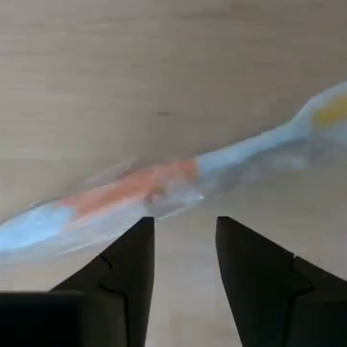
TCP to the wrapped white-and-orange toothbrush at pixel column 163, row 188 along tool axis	2 cm
